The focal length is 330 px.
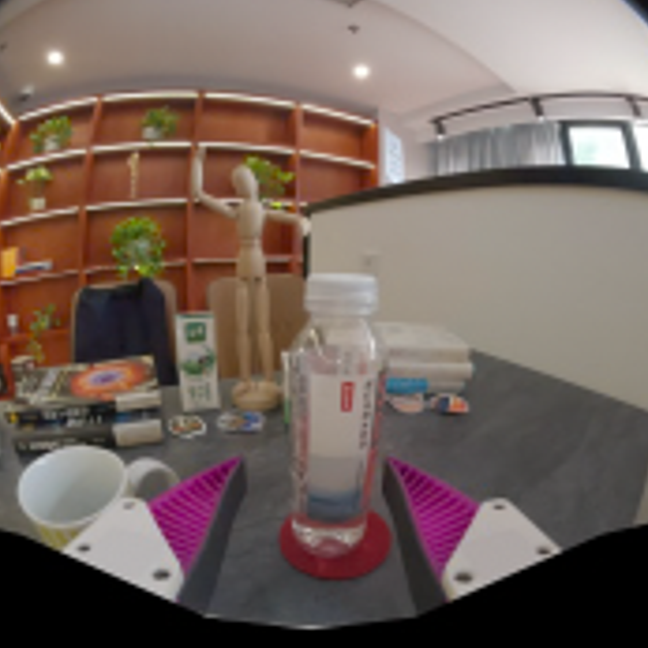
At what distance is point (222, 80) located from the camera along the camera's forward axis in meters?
1.96

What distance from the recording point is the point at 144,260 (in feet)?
6.31

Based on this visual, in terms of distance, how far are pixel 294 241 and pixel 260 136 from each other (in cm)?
96.2

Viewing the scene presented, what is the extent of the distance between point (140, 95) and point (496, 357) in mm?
2682

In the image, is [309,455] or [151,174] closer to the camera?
[309,455]

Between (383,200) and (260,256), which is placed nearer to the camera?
(260,256)

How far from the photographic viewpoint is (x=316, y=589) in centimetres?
16.2

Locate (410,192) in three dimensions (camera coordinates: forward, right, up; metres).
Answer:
(0.843, 0.242, 0.367)

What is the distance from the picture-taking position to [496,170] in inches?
23.01

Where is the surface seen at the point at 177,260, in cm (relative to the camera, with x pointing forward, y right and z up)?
(213.1, -103.1, 45.8)

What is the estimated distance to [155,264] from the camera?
1956mm

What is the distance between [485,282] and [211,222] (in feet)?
6.92

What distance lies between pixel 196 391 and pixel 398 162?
98.1 centimetres

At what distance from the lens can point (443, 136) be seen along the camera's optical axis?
2632 millimetres

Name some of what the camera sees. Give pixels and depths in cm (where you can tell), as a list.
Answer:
- white mug (69, 488): 14.2 cm
- grey tabletop (567, 440): 30.9 cm
- water bottle (335, 417)
- round red coaster (342, 567): 17.9 cm

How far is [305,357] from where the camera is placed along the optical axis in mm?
145

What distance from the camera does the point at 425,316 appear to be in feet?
2.78

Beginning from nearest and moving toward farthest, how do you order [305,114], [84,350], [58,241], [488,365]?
[488,365], [84,350], [58,241], [305,114]
